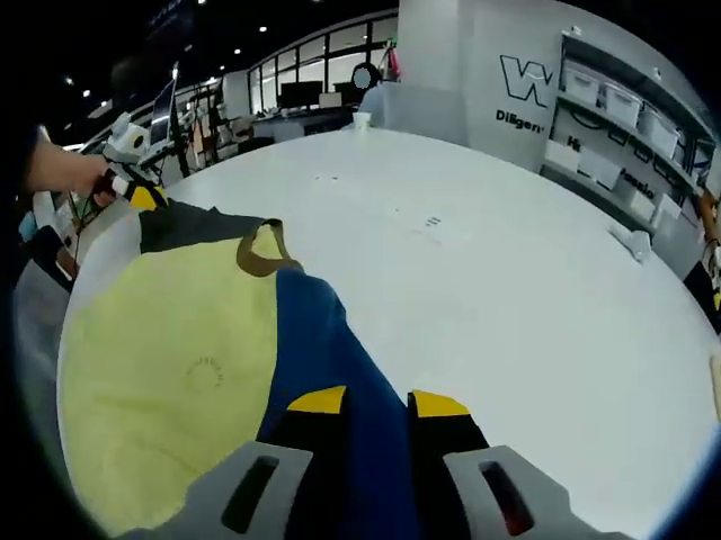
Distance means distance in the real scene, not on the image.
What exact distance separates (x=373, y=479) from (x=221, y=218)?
0.35 metres

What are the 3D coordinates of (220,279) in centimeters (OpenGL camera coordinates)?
(-14.7, 0.3, -19.6)

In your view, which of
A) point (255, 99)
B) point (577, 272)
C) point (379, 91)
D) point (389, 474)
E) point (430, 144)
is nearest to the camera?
point (389, 474)

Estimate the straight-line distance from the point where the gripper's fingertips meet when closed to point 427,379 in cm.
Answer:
2.8

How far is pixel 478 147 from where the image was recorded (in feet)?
6.48

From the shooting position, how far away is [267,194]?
0.35 metres

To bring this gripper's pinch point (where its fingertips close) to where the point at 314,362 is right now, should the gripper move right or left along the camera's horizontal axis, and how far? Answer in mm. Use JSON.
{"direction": "left", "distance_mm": 46}

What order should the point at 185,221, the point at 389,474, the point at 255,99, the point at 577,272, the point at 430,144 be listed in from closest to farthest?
the point at 389,474, the point at 577,272, the point at 185,221, the point at 430,144, the point at 255,99

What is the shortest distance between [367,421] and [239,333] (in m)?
0.11

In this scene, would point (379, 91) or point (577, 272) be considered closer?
point (577, 272)

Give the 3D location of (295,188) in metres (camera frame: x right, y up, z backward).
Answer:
(-0.128, 0.156, -0.358)

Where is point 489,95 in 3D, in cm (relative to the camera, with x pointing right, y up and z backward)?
(110.9, 179.4, -154.1)

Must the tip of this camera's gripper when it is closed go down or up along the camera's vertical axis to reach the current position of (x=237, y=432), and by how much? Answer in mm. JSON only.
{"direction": "down", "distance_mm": 32}

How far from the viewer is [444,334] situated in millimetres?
167

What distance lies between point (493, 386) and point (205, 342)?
212 millimetres

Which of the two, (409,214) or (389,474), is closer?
(389,474)

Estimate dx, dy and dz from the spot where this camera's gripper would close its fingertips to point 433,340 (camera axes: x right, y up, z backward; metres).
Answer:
(0.032, 0.014, -0.036)

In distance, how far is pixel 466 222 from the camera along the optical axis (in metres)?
0.29

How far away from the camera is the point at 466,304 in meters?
0.19

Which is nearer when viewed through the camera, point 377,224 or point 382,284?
point 382,284

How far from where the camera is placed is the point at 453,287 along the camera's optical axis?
202mm

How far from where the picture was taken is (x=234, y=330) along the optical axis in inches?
6.18

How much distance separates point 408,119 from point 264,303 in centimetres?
111.0

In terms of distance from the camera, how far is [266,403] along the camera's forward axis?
0.12 meters

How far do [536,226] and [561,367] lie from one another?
0.25 meters

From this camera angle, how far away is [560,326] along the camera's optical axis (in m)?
0.17

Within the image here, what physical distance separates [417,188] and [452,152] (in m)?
0.38
